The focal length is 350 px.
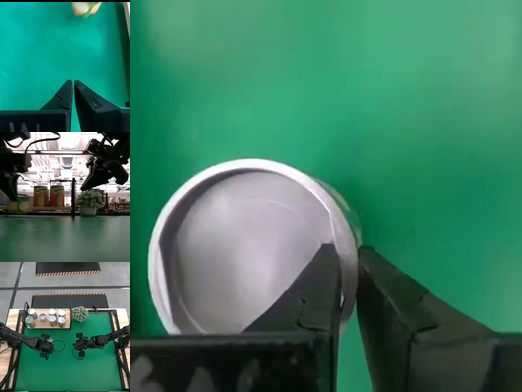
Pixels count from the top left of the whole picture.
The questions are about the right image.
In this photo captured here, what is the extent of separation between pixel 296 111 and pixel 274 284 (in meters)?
0.09

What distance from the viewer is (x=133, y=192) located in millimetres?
209

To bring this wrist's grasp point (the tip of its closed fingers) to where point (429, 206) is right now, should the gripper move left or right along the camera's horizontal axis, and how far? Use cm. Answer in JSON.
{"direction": "right", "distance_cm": 3.7}

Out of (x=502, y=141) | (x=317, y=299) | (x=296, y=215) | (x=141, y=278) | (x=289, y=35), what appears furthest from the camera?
(x=141, y=278)

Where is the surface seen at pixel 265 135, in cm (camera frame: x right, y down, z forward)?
(-3.0, -3.0, 17.5)

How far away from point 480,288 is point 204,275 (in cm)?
11.1

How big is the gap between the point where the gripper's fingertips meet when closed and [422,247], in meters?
0.06

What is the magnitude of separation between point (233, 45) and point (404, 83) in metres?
0.09

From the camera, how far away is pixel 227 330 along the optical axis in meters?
0.12

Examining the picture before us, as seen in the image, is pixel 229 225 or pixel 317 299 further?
pixel 229 225

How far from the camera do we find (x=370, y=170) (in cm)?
15.9

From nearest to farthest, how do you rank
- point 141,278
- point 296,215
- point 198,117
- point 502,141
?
1. point 296,215
2. point 502,141
3. point 198,117
4. point 141,278

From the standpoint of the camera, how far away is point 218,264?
0.12 meters

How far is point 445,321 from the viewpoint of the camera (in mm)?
62

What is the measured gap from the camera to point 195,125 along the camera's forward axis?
7.43 inches

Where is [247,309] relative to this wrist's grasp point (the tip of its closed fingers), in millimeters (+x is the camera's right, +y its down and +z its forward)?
(-33, 18, 8)

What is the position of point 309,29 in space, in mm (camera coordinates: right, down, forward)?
(-8, -76, 161)

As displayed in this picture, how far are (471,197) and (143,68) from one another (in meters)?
0.19

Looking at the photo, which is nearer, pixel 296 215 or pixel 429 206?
pixel 296 215

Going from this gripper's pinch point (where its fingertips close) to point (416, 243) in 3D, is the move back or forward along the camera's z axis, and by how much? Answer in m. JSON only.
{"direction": "forward", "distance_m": 0.047}

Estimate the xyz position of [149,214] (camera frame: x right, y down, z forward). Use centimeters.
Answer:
(-10.6, 1.1, 20.7)

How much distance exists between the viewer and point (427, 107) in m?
0.15

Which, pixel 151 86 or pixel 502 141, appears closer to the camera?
pixel 502 141

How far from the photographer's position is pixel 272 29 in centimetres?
16.7

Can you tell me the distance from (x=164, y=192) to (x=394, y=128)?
13.5cm

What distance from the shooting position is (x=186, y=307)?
0.12 m

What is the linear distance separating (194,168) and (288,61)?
7.8 centimetres
